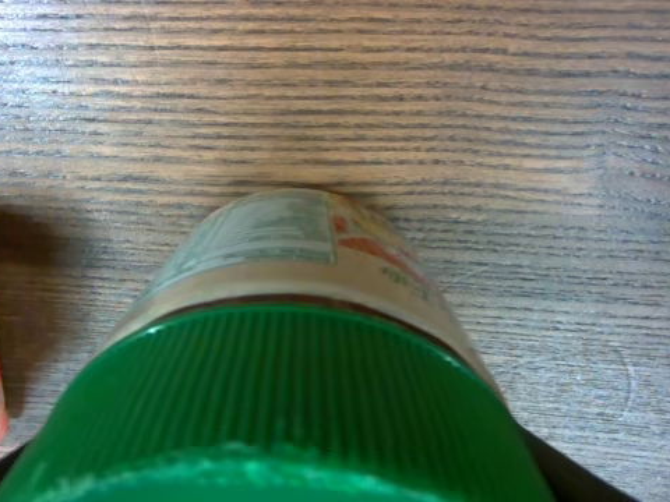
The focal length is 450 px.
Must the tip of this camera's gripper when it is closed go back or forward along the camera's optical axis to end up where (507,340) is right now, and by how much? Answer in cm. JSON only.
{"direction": "forward", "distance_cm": 3.3}

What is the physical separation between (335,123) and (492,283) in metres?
0.057

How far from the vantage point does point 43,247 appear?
0.111 meters

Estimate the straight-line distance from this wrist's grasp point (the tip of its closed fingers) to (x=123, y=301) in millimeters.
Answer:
57

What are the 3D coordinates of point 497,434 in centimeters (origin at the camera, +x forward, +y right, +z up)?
(6.4, 2.2, -2.5)

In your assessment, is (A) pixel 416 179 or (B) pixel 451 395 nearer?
(B) pixel 451 395

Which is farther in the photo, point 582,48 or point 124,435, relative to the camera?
point 582,48

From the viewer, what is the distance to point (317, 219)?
0.093 metres

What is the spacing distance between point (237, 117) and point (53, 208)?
0.173ft

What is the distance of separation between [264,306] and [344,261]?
0.76 inches

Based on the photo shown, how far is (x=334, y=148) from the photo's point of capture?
10.6 cm

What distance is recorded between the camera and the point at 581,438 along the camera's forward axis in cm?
14.0

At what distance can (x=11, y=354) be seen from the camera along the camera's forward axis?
4.79 inches

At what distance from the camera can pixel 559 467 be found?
0.067m

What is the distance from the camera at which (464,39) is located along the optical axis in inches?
3.92

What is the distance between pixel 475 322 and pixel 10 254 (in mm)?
125

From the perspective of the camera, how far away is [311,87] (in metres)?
0.101

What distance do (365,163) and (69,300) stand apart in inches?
3.42

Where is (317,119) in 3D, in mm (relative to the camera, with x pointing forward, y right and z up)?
(104, -4, 30)

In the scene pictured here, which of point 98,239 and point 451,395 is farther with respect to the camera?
point 98,239

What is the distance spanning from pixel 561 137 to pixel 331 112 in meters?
0.053

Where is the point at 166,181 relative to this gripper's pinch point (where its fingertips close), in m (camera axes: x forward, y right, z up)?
(0.012, -0.031, 0.051)

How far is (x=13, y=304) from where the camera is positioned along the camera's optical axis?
11.6 centimetres

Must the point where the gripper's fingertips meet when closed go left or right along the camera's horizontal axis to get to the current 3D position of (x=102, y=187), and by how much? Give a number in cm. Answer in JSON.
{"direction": "left", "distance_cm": 4.7}

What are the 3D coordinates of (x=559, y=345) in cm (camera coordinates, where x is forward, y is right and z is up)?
(12.8, 6.0, -2.5)
